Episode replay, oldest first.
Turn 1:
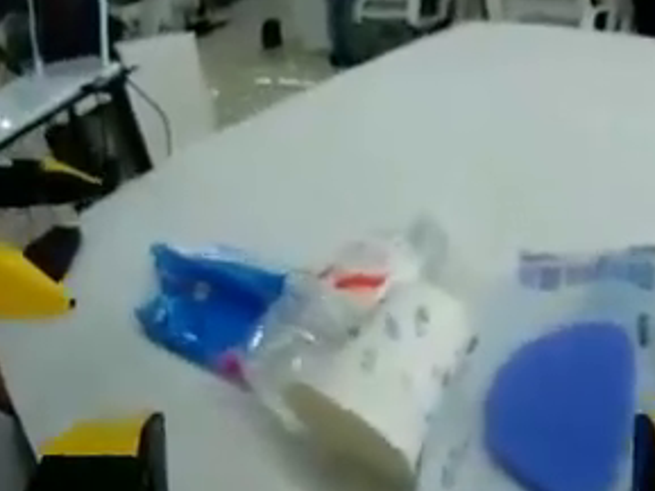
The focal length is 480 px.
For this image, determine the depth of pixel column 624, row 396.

roughly 19.6 centimeters

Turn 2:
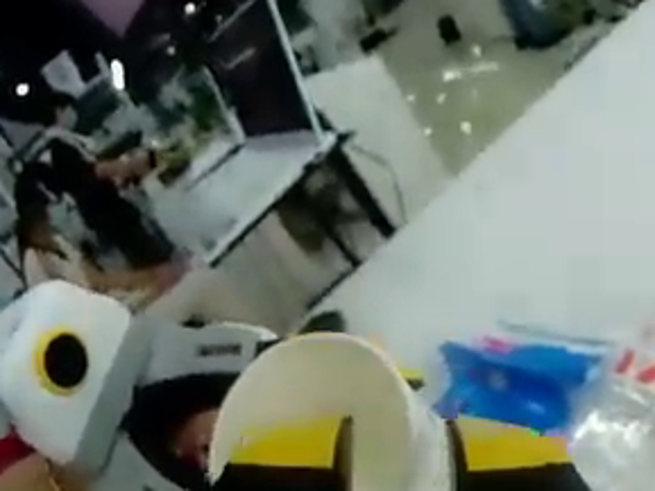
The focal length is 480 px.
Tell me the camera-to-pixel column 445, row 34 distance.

roughly 453.8 centimeters

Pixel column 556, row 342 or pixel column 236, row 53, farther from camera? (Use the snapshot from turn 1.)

pixel column 236, row 53

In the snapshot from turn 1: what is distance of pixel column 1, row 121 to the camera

roughly 58.7 centimeters

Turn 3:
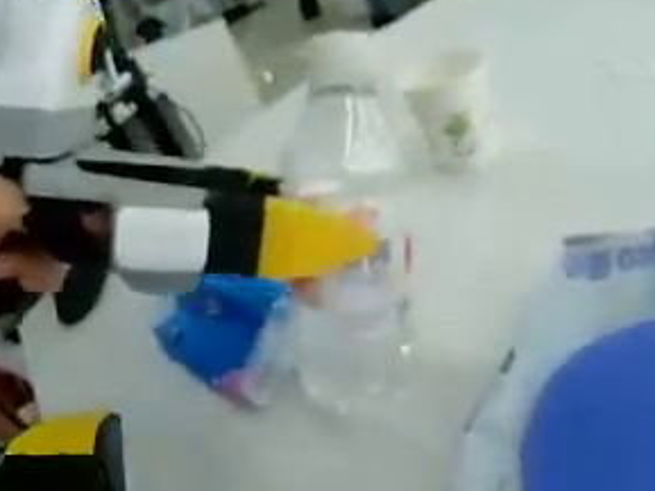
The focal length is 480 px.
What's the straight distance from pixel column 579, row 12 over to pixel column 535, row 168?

roughly 38.4 centimeters

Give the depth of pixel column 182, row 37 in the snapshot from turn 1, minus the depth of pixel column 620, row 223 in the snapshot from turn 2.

155.0 centimeters

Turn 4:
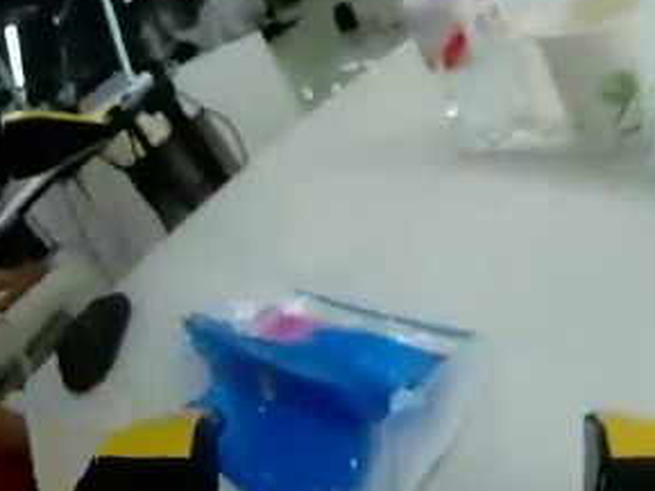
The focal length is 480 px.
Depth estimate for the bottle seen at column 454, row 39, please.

roughly 24.9 centimeters

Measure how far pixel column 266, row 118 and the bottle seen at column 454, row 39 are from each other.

roughly 177.0 centimeters

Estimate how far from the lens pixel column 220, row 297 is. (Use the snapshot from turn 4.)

roughly 33.3 centimeters

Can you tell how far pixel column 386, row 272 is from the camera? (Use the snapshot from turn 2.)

roughly 60.6 centimeters

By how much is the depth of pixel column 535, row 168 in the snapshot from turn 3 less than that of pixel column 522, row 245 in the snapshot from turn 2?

14.7 centimeters

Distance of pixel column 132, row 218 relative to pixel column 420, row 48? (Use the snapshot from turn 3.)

roughly 60.2 centimeters

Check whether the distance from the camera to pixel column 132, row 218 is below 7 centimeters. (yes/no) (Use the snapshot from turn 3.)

no

